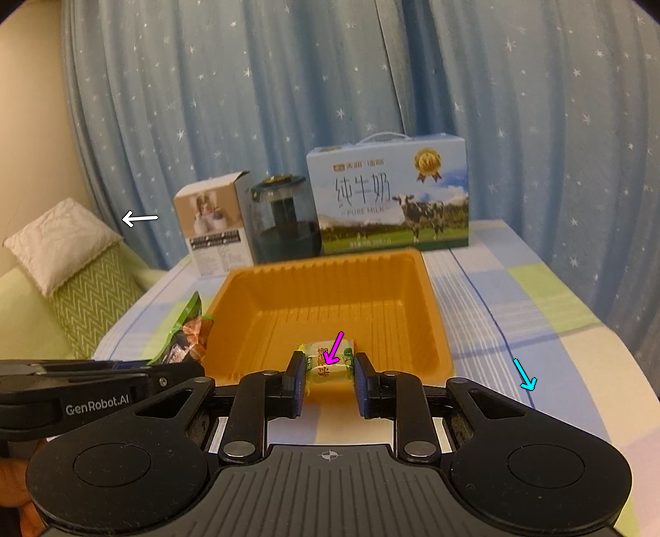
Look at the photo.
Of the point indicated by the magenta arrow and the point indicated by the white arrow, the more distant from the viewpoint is the point indicated by the white arrow.
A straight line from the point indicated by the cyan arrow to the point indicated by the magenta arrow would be 25.9 centimeters long.
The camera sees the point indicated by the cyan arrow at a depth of 26.2 centimeters.
